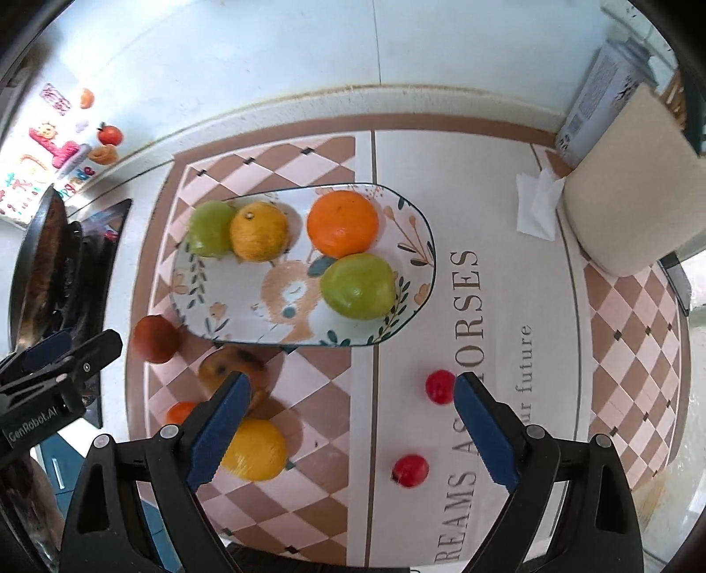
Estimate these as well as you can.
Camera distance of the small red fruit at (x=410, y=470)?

196mm

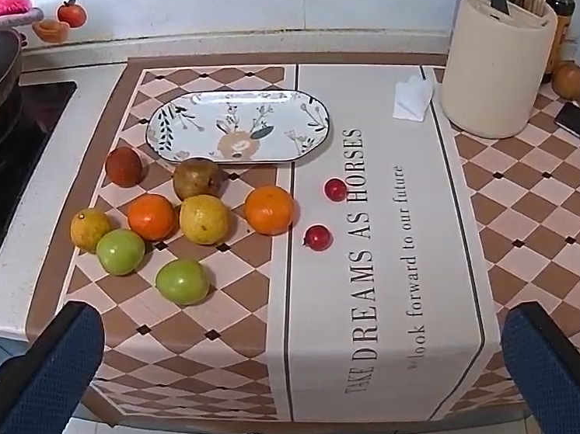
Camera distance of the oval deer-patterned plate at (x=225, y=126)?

740mm

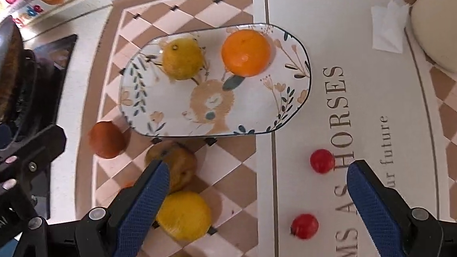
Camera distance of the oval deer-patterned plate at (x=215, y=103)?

332mm

